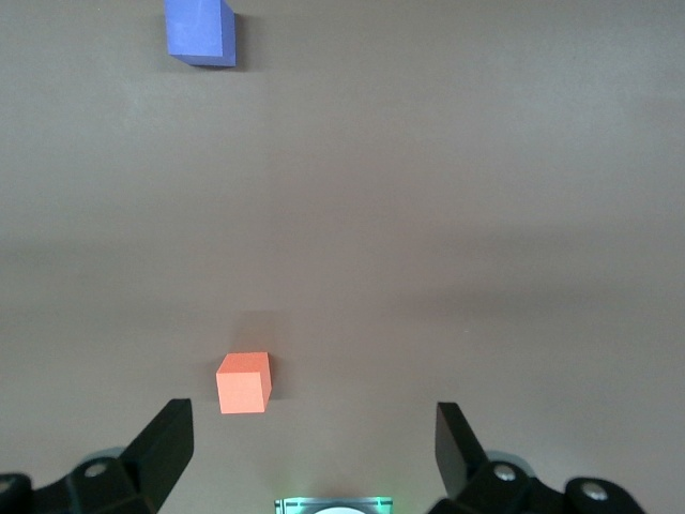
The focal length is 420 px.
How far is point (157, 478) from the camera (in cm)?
12.2
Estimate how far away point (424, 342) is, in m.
0.612
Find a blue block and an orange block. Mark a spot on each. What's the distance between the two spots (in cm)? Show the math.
Blue block: pixel (200, 26), depth ≈ 44.1 cm
Orange block: pixel (243, 377), depth ≈ 55.8 cm
Difference across the image ≈ 41.1 cm
Depth difference = 55.8 - 44.1 = 11.7 cm
Distance = sqrt(difference across the image^2 + depth difference^2) = sqrt(41.1^2 + 11.7^2) = 42.7 cm
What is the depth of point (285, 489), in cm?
68.2
